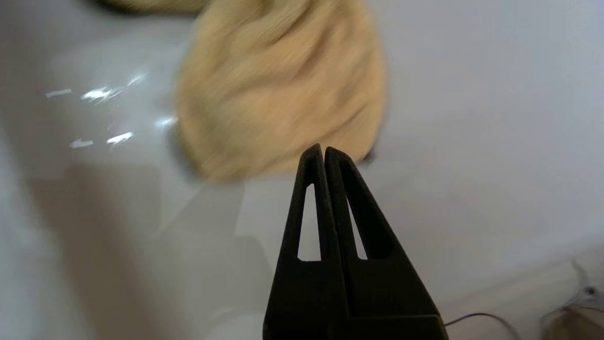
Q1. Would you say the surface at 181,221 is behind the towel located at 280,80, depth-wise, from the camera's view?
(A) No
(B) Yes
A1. B

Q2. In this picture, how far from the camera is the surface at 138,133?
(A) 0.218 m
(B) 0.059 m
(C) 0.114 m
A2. A

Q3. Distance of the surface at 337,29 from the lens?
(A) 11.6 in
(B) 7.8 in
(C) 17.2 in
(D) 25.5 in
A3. B

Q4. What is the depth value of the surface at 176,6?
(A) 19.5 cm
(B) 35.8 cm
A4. A

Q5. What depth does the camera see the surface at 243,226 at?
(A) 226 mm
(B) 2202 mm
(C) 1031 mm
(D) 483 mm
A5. A

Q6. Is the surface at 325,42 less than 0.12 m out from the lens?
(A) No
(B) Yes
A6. A

